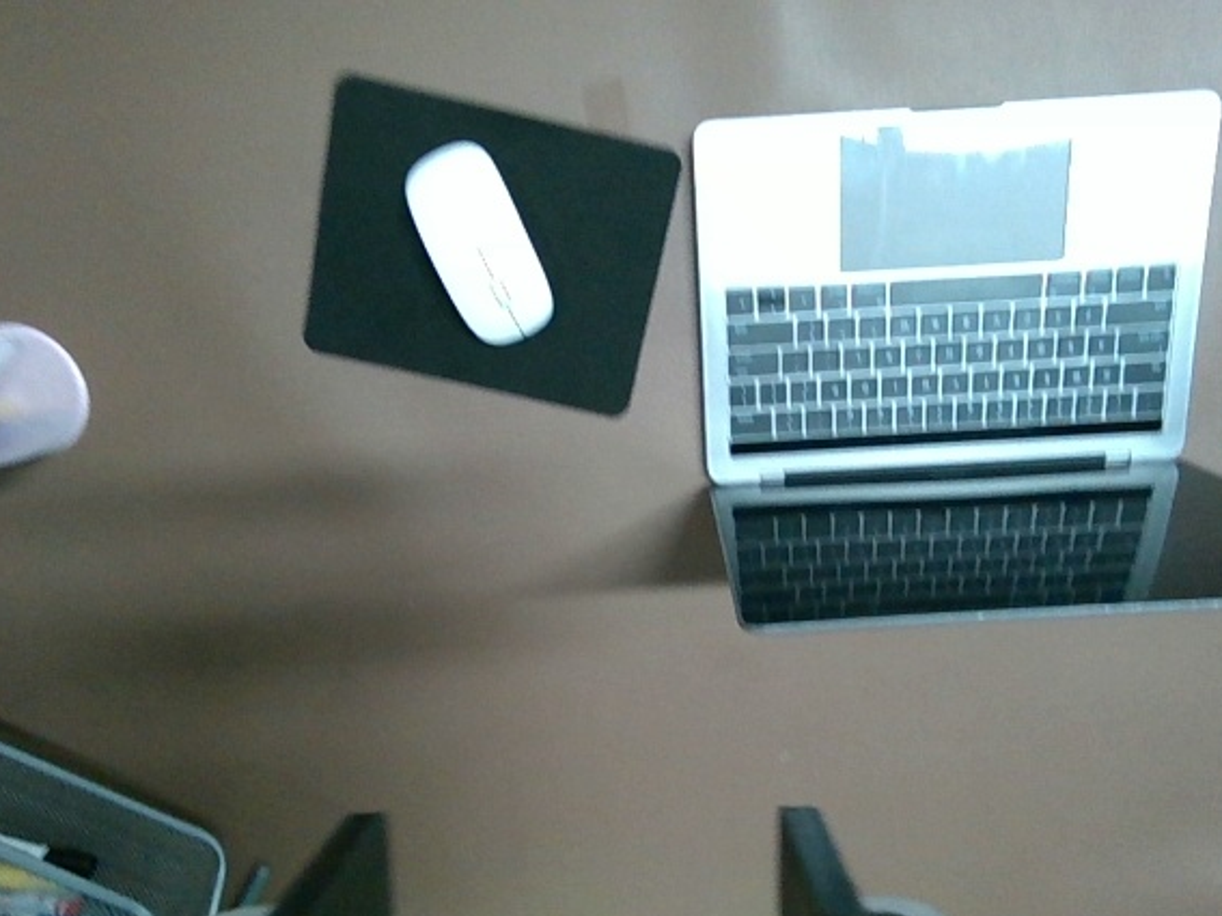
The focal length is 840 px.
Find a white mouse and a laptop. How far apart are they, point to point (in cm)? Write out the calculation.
White mouse: pixel (466, 216), depth ≈ 47.4 cm
Laptop: pixel (949, 300), depth ≈ 49.9 cm
Gap in the image plane ≈ 28.7 cm
Depth gap = 49.9 - 47.4 = 2.5 cm
Distance = sqrt(gap in the image plane^2 + depth gap^2) = sqrt(28.7^2 + 2.5^2) = 28.8 cm
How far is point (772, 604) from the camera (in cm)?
36.2
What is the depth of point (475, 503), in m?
0.541
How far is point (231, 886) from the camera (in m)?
0.618
